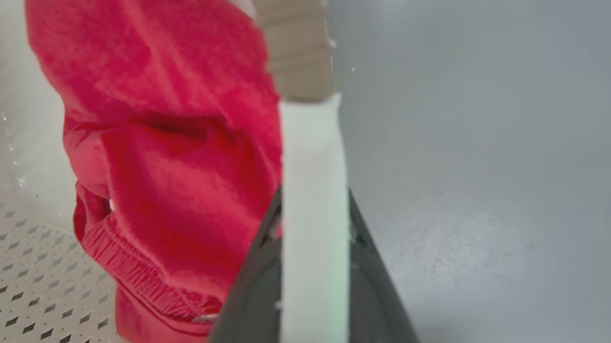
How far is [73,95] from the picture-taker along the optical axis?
0.630 ft

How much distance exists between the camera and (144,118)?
0.19 m

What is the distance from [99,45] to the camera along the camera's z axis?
0.18 m

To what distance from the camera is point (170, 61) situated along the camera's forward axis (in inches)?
6.94
